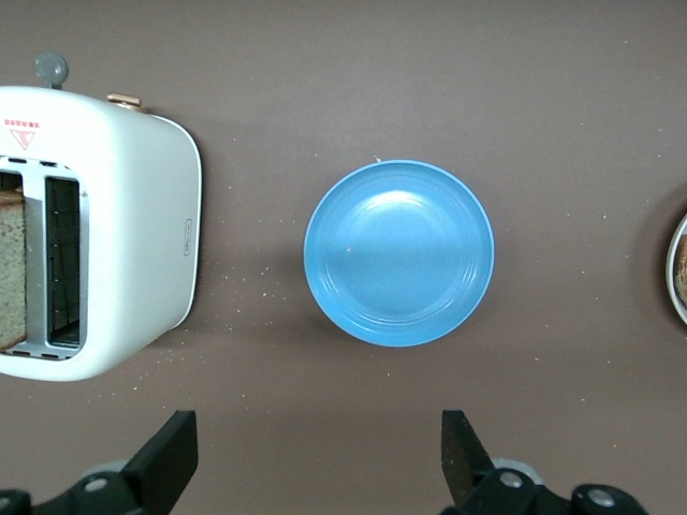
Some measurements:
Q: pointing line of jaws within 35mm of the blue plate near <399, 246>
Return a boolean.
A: false
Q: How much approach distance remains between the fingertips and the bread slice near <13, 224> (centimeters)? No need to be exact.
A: 14cm
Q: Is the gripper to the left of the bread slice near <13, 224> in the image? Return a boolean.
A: false
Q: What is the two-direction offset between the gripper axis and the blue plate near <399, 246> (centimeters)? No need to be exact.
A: right 7cm, then up 5cm
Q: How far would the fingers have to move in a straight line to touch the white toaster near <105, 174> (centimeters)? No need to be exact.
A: 24cm
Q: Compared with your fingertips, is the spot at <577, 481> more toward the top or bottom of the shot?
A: bottom
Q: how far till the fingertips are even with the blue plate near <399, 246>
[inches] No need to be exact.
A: 12in
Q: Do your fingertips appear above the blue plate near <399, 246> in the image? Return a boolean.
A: false
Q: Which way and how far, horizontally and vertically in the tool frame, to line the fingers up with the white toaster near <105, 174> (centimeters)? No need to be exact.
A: left 16cm, then up 11cm
